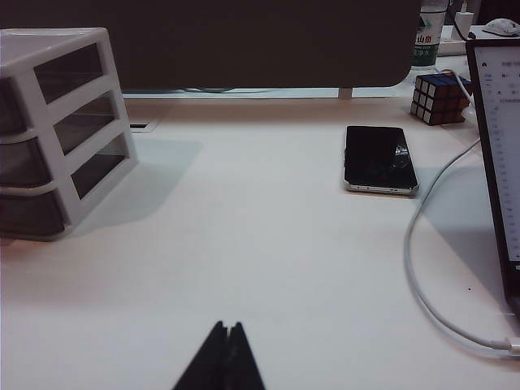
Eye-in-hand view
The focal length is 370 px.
Is the glossy black phone located at the right of the gripper, in this picture? yes
From the fingertips, how far forward (along the gripper axis) is the glossy black phone? 34.0 cm more.
